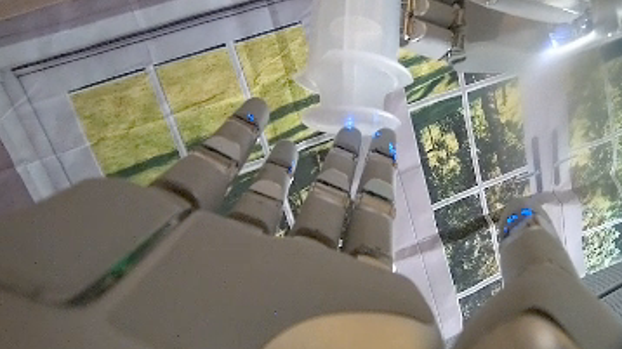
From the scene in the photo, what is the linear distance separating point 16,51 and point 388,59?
659 mm

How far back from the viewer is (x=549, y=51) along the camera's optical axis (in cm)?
22.1

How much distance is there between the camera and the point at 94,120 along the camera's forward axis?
0.676m

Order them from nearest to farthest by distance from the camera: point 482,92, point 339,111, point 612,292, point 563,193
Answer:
point 339,111 < point 482,92 < point 563,193 < point 612,292

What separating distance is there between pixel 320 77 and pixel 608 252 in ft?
3.177

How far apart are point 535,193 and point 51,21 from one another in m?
0.921

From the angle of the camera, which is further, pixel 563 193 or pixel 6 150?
pixel 563 193

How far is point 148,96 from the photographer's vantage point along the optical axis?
2.200 ft

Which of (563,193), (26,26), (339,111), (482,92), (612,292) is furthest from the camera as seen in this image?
(612,292)

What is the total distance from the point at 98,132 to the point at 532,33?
660 mm

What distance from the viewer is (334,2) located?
0.200 meters

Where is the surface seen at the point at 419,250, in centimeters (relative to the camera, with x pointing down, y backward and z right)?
(14.3, -78.1, 22.5)

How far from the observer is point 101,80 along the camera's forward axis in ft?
2.168

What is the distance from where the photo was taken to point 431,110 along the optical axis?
716 millimetres

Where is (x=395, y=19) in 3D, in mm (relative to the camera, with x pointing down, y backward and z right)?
(-78, -203, 47)

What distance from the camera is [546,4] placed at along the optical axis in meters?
0.179

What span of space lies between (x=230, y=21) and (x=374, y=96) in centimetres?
52.1

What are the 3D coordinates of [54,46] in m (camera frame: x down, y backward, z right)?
(-0.183, -0.644, -0.381)

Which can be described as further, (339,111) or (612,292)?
(612,292)

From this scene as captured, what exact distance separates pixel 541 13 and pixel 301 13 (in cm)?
52.4

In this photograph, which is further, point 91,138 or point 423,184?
point 423,184

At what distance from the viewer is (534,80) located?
71.5cm

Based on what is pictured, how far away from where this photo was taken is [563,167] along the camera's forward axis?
0.780 m
